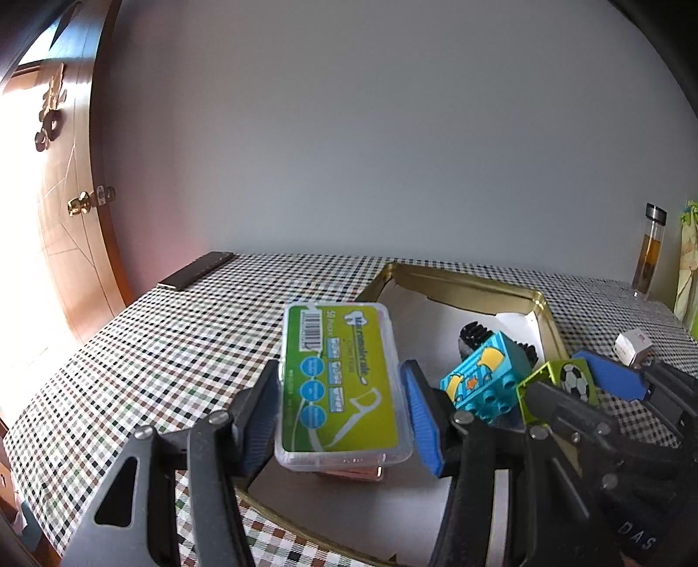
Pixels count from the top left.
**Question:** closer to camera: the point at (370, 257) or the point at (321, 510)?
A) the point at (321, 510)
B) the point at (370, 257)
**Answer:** A)

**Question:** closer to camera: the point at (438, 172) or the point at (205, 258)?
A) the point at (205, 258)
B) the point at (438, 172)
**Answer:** B)

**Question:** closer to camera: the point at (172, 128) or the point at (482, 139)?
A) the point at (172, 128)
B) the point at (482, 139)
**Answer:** B)

